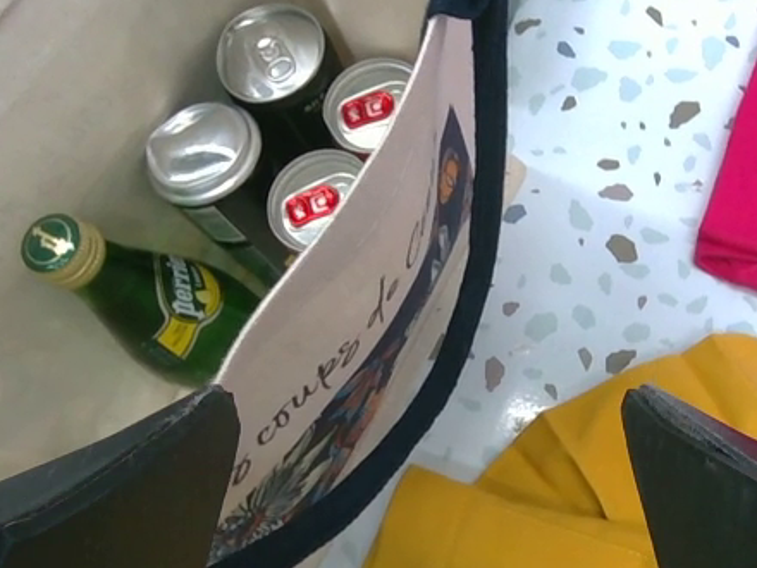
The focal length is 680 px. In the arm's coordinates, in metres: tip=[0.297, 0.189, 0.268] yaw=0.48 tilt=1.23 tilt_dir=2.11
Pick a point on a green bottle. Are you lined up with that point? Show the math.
Green bottle: at (172, 310)
Going straight down, the gripper lands at: (501, 495)
Error right in the image ≈ -0.141 m
Error up in the image ≈ 0.076 m
Image right, in the arm's axes = (cos(yaw), sin(yaw)) = (cos(0.48), sin(0.48)) = (0.887, 0.462)
Image up, in the arm's axes = (-sin(yaw), cos(yaw)) = (-0.462, 0.887)
Move = error right × image right + error up × image up = -0.141 × (0.887, 0.462) + 0.076 × (-0.462, 0.887) = (-0.160, 0.002) m
Target = tip + move = (0.297, 0.189) + (-0.160, 0.002) = (0.137, 0.191) m
Distance to move = √((-0.160)² + 0.002²) = 0.160 m
Lined up (within 0.02 m)? 0.160 ≥ 0.02, so no
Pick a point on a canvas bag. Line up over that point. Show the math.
Canvas bag: at (35, 43)
Going straight down, the gripper lands at: (501, 495)
Error right in the image ≈ -0.155 m
Error up in the image ≈ 0.147 m
Image right, in the arm's axes = (cos(yaw), sin(yaw)) = (cos(0.48), sin(0.48)) = (0.887, 0.462)
Image up, in the arm's axes = (-sin(yaw), cos(yaw)) = (-0.462, 0.887)
Move = error right × image right + error up × image up = -0.155 × (0.887, 0.462) + 0.147 × (-0.462, 0.887) = (-0.205, 0.059) m
Target = tip + move = (0.297, 0.189) + (-0.205, 0.059) = (0.092, 0.248) m
Distance to move = √((-0.205)² + 0.059²) = 0.213 m
Already lined up (within 0.02 m)? 0.213 ≥ 0.02, so no
